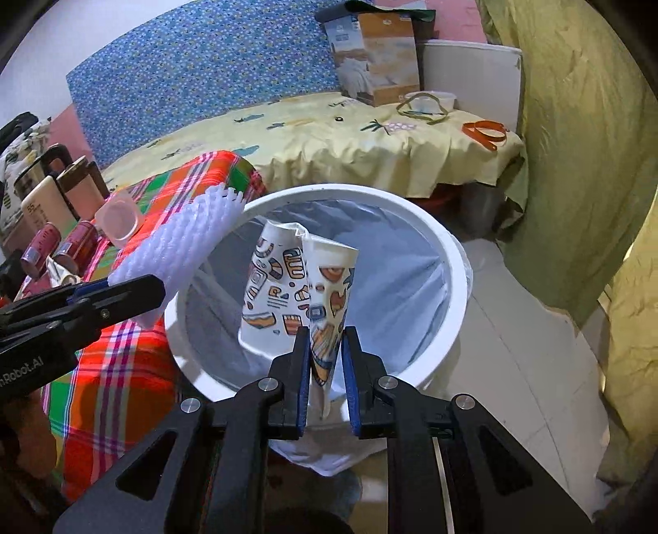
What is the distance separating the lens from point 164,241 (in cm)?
12.4

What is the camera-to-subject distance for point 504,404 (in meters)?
0.482

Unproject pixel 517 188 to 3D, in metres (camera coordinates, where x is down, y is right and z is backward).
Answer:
(-0.300, 0.703, -0.664)

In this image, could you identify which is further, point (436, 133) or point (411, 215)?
point (436, 133)

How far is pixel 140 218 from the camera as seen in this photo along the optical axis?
281 millimetres

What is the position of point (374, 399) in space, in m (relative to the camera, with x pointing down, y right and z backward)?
(0.041, 0.017, -0.073)

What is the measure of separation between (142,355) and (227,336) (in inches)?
3.37

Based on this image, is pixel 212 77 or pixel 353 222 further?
pixel 212 77

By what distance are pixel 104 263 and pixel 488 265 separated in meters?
1.078

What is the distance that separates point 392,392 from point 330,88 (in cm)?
162.9

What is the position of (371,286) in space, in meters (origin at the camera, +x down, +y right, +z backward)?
(0.016, 0.057, -0.280)

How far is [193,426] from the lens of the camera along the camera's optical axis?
0.177ft

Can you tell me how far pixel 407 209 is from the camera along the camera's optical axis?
227 millimetres

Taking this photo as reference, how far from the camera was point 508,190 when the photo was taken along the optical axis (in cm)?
69.1

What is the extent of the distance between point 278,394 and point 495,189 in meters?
0.988

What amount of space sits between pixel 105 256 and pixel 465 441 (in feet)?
1.311

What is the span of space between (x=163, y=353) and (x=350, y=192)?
0.782ft

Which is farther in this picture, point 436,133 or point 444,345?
point 436,133

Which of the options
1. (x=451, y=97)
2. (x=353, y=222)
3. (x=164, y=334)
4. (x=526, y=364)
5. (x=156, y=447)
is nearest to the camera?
(x=156, y=447)

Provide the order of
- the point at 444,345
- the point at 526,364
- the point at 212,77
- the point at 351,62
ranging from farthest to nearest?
the point at 212,77 > the point at 351,62 > the point at 526,364 > the point at 444,345

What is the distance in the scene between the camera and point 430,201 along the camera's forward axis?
2.580 feet

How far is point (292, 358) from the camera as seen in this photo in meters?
0.092

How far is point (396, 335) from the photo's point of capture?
23.6cm
